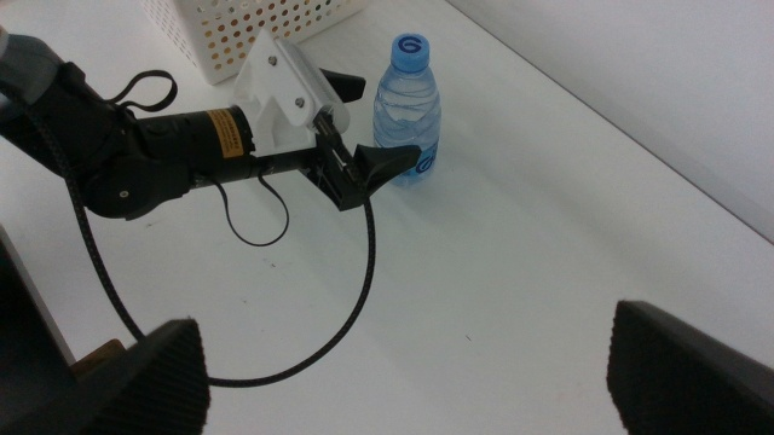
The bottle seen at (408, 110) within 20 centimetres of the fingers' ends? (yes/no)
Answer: No
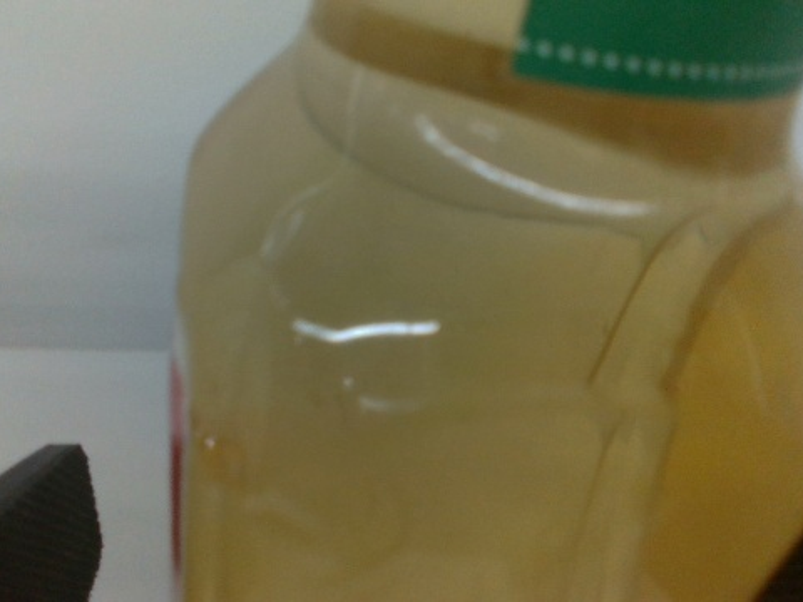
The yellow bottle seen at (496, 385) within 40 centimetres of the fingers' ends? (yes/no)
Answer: Yes
